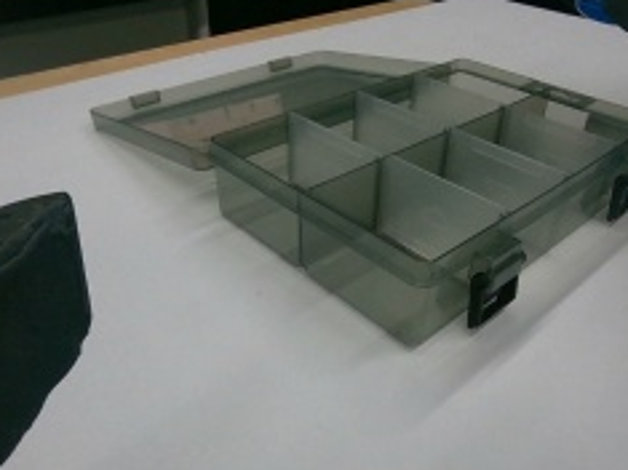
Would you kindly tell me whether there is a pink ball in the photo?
No, there is no pink ball in view.

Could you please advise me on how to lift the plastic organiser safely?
Please support its base from both sides and keep it level, taking care not to pull on the thin lid.

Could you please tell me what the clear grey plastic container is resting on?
A white tabletop

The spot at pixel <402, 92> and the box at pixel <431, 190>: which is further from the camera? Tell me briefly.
The spot at pixel <402, 92>.

